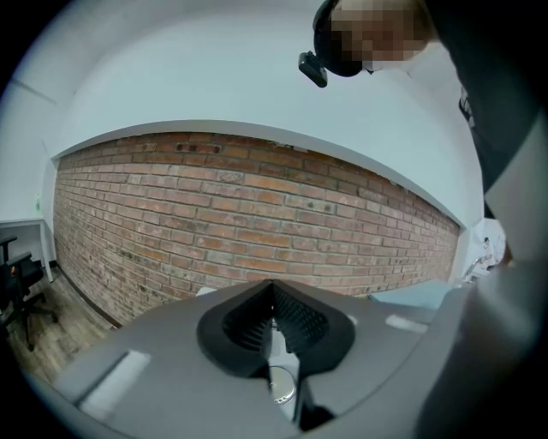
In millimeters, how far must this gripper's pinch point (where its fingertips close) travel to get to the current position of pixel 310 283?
526

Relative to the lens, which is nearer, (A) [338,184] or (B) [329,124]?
(B) [329,124]

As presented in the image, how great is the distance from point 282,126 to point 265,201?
0.906 feet

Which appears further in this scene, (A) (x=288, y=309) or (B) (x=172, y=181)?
(B) (x=172, y=181)

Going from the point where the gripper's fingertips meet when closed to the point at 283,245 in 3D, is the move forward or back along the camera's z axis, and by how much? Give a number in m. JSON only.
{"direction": "forward", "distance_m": 0.414}

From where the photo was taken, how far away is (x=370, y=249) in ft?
1.875

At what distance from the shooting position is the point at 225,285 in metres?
0.506

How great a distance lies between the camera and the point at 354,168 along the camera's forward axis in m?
0.540

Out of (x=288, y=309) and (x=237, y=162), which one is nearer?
(x=288, y=309)

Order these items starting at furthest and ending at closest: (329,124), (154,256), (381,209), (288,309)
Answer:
(381,209) > (154,256) > (329,124) > (288,309)

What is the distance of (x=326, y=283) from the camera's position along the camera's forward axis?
1.817 ft

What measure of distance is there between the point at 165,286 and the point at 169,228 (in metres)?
0.295

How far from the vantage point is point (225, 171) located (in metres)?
0.488

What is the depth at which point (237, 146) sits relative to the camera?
486mm

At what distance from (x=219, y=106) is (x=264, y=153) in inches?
9.58

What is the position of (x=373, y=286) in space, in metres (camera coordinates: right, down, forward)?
(0.590, 0.403, 0.590)

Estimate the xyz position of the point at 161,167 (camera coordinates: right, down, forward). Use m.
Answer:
(-0.504, -0.229, 0.455)

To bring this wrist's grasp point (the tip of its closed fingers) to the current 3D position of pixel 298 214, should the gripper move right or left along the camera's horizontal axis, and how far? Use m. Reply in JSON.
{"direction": "right", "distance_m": 0.097}

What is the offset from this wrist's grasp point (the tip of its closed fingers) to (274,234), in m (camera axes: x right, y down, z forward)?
(-0.002, 0.013, 0.409)

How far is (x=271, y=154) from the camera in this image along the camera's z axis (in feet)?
1.645

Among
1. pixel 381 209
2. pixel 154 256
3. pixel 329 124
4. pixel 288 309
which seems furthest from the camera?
pixel 381 209

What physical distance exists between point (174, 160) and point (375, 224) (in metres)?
1.014

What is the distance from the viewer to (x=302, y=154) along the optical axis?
1.684 feet

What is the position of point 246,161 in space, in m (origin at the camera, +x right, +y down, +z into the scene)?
(-0.108, -0.229, 0.494)

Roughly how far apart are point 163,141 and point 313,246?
85.1 cm

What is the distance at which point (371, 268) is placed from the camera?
580mm

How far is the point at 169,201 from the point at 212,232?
0.245 meters
